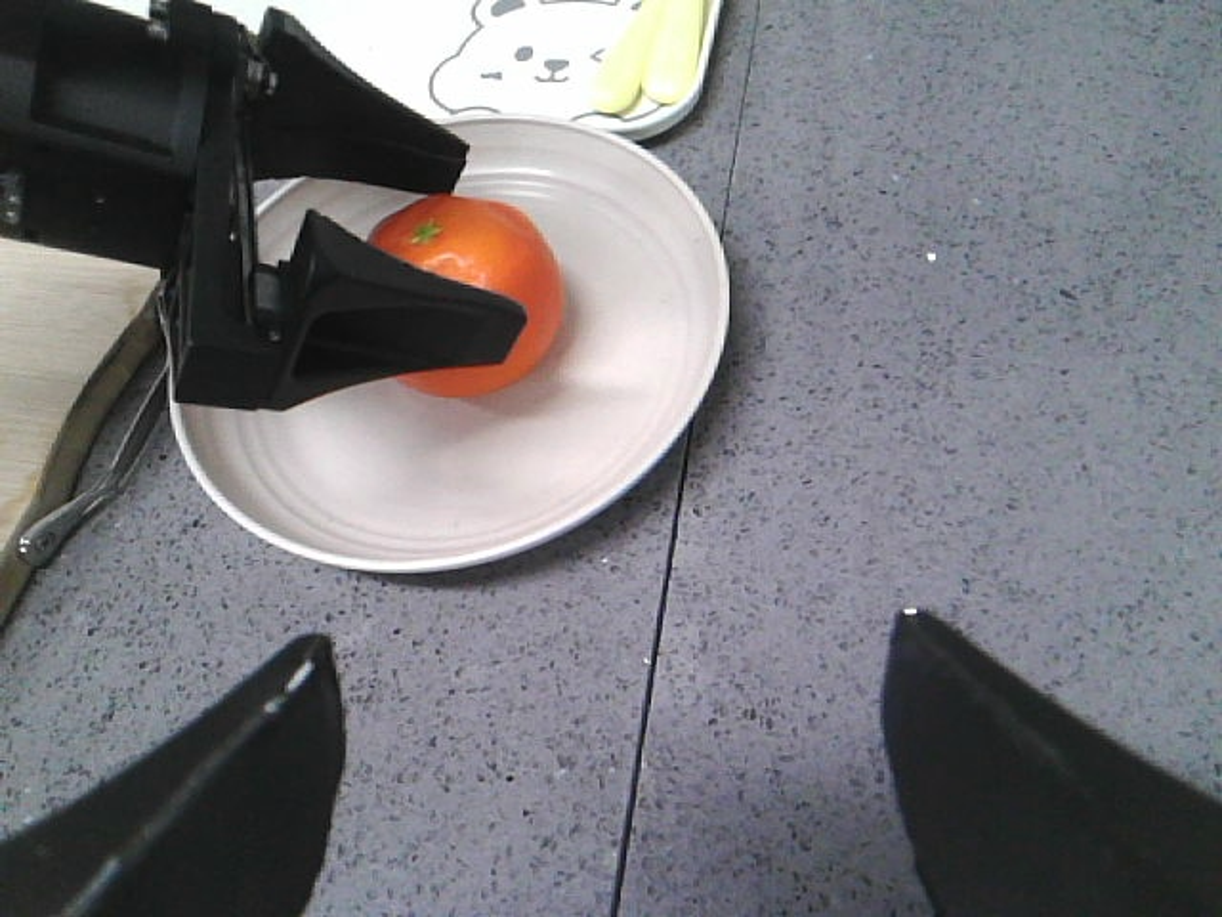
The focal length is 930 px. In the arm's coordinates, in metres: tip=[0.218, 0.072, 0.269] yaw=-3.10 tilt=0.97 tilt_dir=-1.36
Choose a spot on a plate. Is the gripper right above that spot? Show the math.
Plate: at (379, 476)
Going straight down, the gripper lands at: (766, 881)
Offset right in the picture: about -0.115 m
Offset up in the picture: about 0.130 m
Picture right, in the arm's axes = (cos(yaw), sin(yaw)) = (cos(-3.10), sin(-3.10)) = (-0.999, -0.042)
Picture up, in the arm's axes = (-sin(yaw), cos(yaw)) = (0.042, -0.999)
Move = offset right * picture right + offset up * picture up = -0.115 * (-0.999, -0.042) + 0.130 * (0.042, -0.999) = (0.120, -0.125) m
Target = tip + move = (0.218, 0.072) + (0.120, -0.125) = (0.338, -0.053) m
Distance to move = sqrt(0.120^2 + (-0.125)^2) = 0.173 m
Lined up (within 0.02 m)? 0.173 >= 0.02, so no
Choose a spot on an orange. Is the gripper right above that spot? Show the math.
Orange: at (472, 239)
Going straight down, the gripper lands at: (766, 881)
Offset right in the picture: about -0.063 m
Offset up in the picture: about 0.176 m
Picture right, in the arm's axes = (cos(yaw), sin(yaw)) = (cos(-3.10), sin(-3.10)) = (-0.999, -0.042)
Picture up, in the arm's axes = (-sin(yaw), cos(yaw)) = (0.042, -0.999)
Move = offset right * picture right + offset up * picture up = -0.063 * (-0.999, -0.042) + 0.176 * (0.042, -0.999) = (0.070, -0.173) m
Target = tip + move = (0.218, 0.072) + (0.070, -0.173) = (0.288, -0.101) m
Distance to move = sqrt(0.070^2 + (-0.173)^2) = 0.187 m
Lined up (within 0.02 m)? 0.187 >= 0.02, so no
